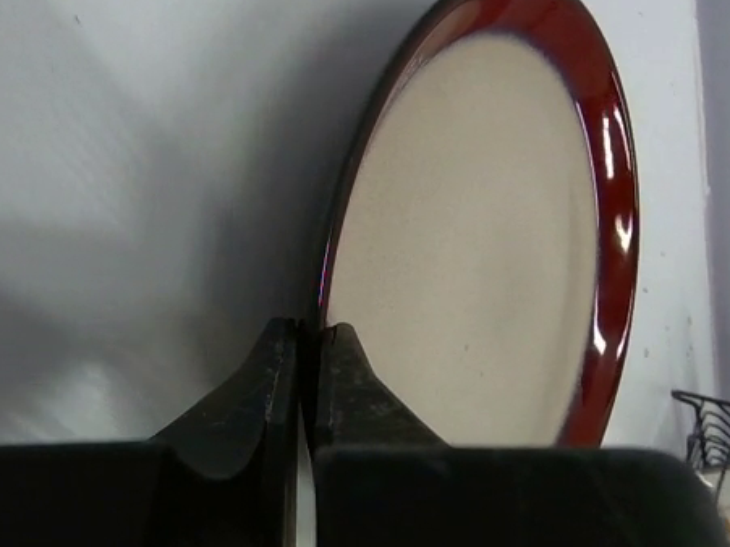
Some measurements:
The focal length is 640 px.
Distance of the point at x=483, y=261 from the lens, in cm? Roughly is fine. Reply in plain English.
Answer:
The point at x=483, y=261 appears at a camera distance of 20 cm.
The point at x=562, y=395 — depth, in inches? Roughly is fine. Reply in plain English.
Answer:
Along the camera's viewing axis, the point at x=562, y=395 is 10 in out.
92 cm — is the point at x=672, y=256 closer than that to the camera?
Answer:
yes
